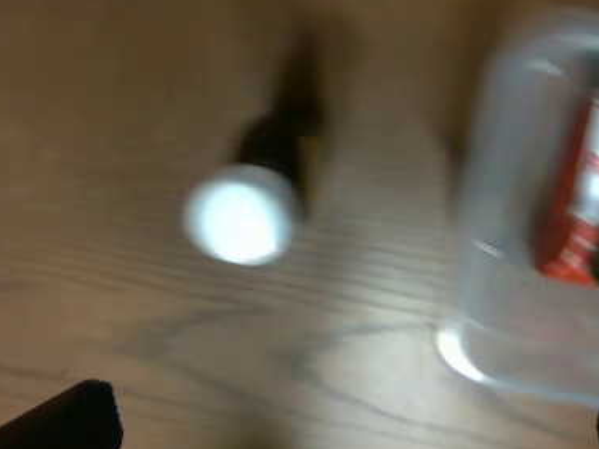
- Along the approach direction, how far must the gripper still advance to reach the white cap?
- ~3 in
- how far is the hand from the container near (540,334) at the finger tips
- ~9 in
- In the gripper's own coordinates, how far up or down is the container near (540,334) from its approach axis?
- 5 in down
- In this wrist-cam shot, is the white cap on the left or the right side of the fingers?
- Left
